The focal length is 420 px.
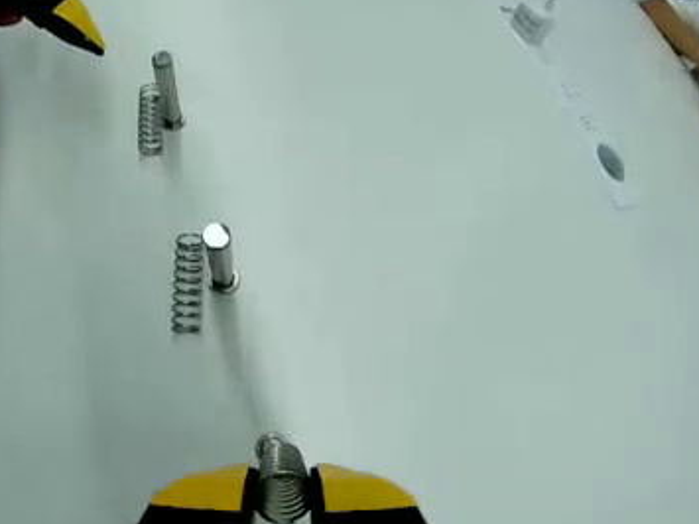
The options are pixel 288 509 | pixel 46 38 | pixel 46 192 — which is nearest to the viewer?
pixel 288 509

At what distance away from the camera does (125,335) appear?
190 millimetres

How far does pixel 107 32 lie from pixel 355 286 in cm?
28.4

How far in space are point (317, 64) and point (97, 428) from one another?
0.281 metres

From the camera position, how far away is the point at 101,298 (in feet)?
0.632

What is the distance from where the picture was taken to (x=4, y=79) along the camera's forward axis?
224mm

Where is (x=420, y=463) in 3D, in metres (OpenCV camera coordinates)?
(0.041, 0.107, 0.203)

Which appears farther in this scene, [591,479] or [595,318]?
[595,318]

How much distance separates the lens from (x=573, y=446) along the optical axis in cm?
22.9

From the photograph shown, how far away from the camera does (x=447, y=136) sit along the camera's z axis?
28.8 cm

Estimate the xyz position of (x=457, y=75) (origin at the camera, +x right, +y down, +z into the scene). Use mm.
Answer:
(96, -156, 319)

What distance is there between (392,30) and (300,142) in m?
0.161

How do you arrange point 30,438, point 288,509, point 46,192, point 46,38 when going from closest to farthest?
1. point 288,509
2. point 30,438
3. point 46,192
4. point 46,38

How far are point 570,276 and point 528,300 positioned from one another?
0.048 meters

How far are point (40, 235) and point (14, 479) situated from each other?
14.4 centimetres

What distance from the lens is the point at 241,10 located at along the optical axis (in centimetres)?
29.5

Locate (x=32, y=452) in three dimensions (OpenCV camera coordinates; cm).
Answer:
(-16.2, 10.1, 15.3)

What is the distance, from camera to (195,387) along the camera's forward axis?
19.1 cm

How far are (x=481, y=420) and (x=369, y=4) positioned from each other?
1.147ft

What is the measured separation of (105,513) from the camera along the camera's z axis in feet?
0.506

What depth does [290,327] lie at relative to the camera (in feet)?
0.700

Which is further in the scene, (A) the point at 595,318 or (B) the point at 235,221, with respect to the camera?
(A) the point at 595,318

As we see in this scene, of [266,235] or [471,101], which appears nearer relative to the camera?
[266,235]
